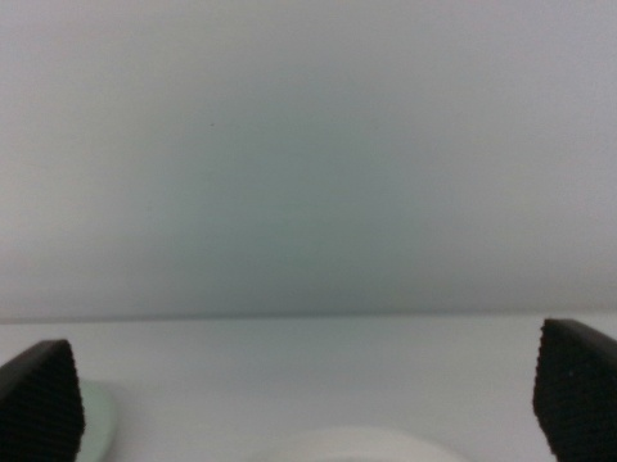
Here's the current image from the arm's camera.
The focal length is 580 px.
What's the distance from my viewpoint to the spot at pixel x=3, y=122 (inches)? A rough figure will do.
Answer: about 24 inches
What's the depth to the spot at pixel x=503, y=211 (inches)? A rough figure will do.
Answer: about 26 inches
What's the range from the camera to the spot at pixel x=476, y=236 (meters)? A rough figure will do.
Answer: about 0.66 meters
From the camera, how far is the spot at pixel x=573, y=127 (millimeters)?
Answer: about 613 millimeters
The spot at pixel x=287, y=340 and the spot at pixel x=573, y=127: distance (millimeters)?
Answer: about 367 millimeters
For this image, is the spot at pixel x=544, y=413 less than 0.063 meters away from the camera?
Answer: no
